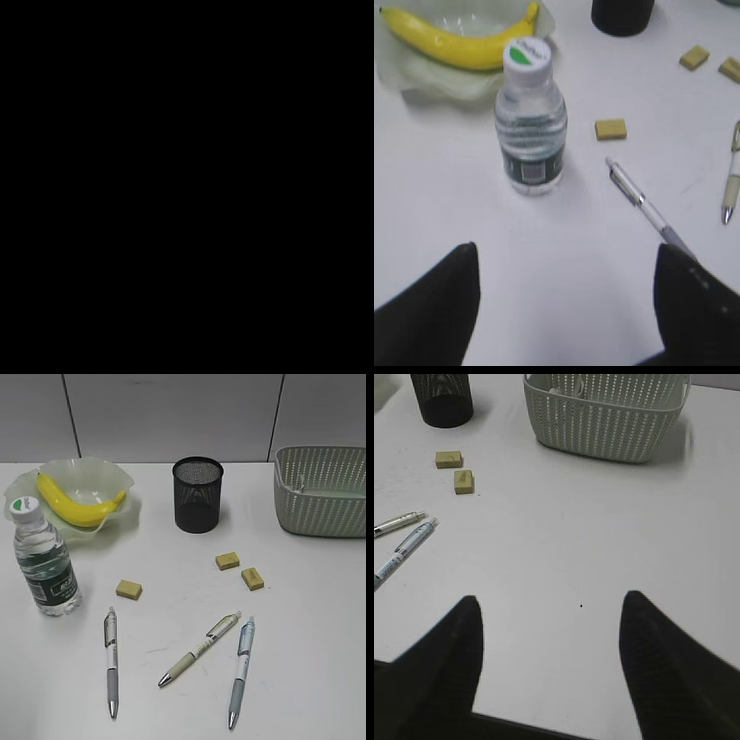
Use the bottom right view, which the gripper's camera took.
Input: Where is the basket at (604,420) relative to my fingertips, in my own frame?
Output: 6.9cm right, 2.0cm up, 37.4cm forward
